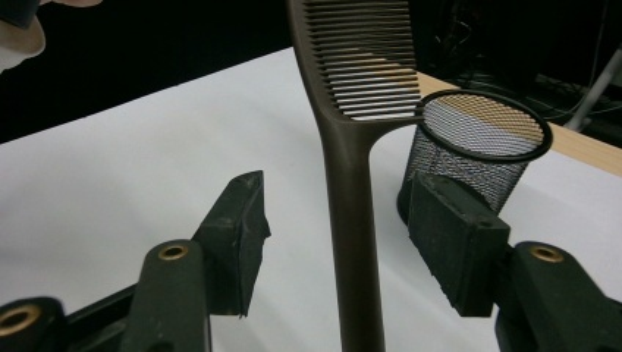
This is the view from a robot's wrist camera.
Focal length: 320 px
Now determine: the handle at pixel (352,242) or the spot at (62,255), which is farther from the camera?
The spot at (62,255)
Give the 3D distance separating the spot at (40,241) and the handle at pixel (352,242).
About 0.285 m
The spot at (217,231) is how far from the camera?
About 0.073 m
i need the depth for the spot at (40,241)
About 0.269 m
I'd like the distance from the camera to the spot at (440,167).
About 0.218 m
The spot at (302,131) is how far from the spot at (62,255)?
About 0.259 m
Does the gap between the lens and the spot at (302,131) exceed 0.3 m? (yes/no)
Yes
